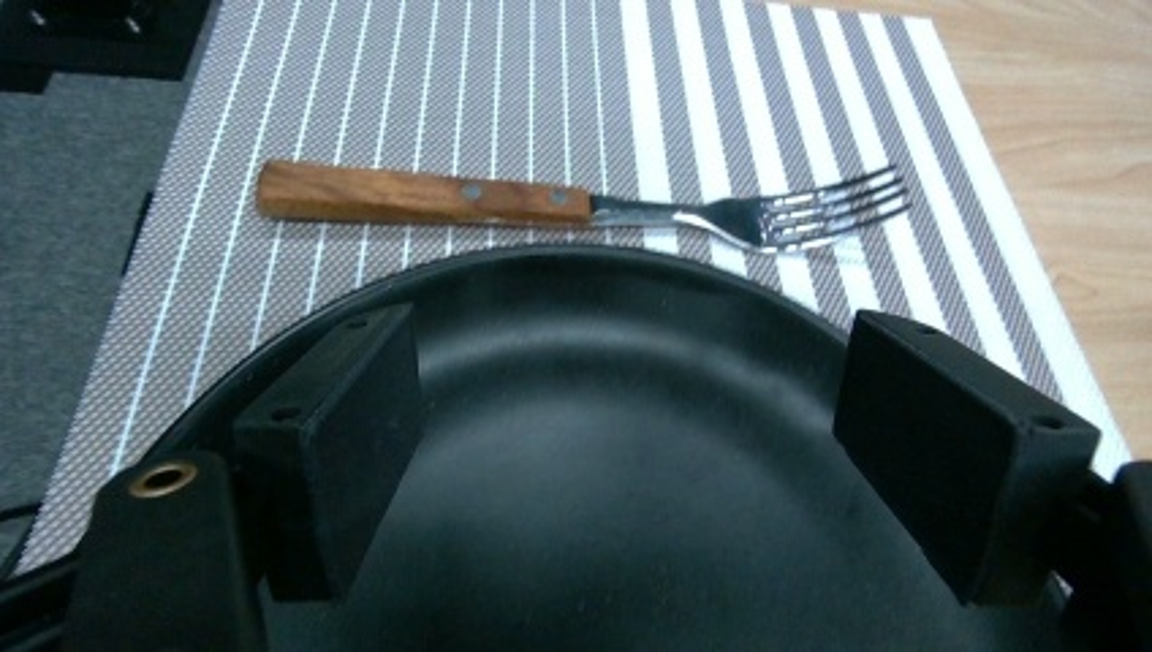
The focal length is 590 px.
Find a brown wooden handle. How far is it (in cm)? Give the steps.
Pixel: (305, 191)
Opposite edges: (258, 187), (588, 217)
Size in pixels = √((588 − 258)² + (217 − 187)²) = 331 px
Physical size ≈ 9.7 cm
Distance = focal length × physical size ÷ size in pixels = 590 × 9.7 ÷ 331 = 17.3 cm
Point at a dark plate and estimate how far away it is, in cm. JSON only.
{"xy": [637, 509], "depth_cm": 15.0}
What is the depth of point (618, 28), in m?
0.24
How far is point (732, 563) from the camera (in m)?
0.15
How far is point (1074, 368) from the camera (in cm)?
19.6
